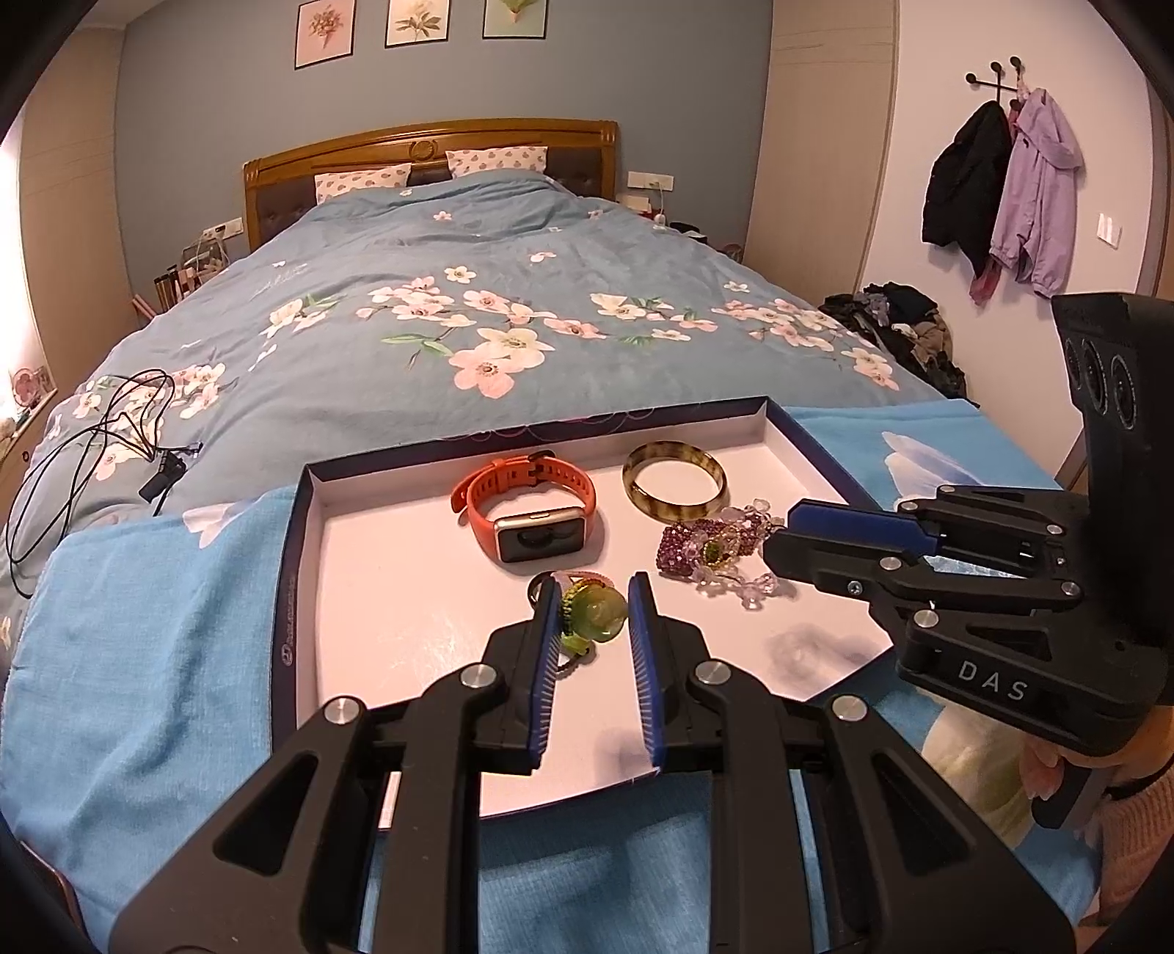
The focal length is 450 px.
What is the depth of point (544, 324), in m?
0.604
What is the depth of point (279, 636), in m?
0.138
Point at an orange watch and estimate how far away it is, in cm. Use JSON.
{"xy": [560, 531], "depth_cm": 20.9}
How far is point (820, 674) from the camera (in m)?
0.173
